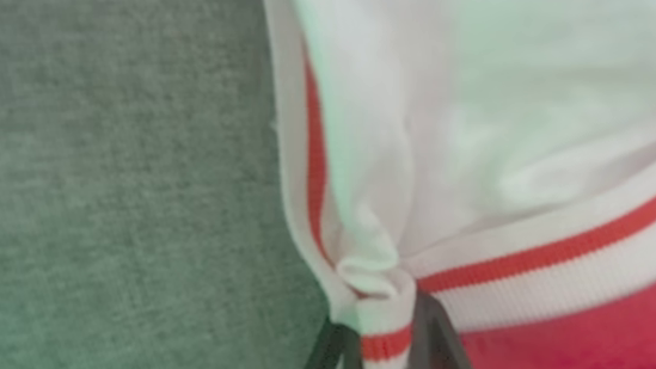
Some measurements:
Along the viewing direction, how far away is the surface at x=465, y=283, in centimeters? Around 8.4 cm.
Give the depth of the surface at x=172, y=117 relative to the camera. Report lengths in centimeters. I'd estimate 7.8 cm.
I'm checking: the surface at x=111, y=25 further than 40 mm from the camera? yes
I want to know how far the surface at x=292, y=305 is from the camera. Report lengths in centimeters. 8.2 cm or so.
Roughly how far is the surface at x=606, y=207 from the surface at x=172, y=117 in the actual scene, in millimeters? 64 mm
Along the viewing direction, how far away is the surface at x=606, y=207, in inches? That's 3.4 in.
